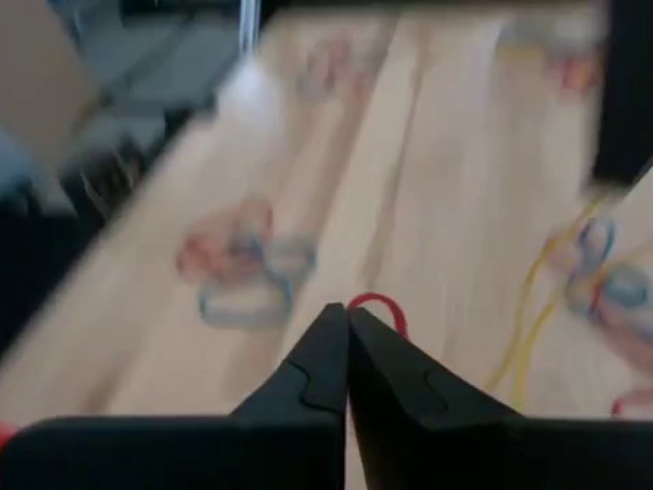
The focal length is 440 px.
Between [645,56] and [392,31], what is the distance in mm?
496

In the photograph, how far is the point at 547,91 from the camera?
0.421 metres

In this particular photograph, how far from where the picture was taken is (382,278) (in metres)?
0.296

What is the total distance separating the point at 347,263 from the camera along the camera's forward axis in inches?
12.17

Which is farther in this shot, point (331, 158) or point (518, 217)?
point (331, 158)

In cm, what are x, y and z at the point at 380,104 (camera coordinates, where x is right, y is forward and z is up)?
(5.3, 44.4, 14.1)

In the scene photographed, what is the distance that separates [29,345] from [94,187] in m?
0.127

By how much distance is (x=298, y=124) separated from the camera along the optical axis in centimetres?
43.8

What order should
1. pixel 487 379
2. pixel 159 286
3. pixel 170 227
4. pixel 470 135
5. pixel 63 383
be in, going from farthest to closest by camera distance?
pixel 470 135 → pixel 170 227 → pixel 159 286 → pixel 63 383 → pixel 487 379

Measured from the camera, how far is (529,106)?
1.339ft

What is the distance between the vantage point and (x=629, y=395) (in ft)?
0.745

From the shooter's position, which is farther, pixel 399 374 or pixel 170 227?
pixel 170 227

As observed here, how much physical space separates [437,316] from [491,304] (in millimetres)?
34

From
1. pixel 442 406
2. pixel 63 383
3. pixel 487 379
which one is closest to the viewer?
pixel 442 406

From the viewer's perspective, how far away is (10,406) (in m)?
0.263

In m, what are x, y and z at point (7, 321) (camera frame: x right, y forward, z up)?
(-0.234, 0.311, -0.056)

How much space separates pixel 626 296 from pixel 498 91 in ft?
0.797

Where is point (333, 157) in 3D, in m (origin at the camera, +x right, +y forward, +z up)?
(0.006, 0.394, 0.078)

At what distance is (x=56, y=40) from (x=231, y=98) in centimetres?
195.8

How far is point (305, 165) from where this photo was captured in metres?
0.391

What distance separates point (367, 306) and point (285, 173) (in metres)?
0.159

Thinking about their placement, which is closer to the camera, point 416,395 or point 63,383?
point 416,395

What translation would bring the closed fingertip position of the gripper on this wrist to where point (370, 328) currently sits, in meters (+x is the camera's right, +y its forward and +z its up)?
(0.003, -0.019, 0.002)

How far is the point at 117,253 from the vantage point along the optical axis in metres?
0.345

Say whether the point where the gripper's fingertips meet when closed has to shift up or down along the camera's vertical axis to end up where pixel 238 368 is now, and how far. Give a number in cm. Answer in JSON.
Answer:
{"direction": "down", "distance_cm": 5.5}

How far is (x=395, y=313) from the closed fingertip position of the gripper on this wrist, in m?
0.172

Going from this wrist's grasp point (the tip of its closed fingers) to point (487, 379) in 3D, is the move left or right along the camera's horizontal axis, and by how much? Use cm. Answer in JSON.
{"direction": "right", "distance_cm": 8.1}
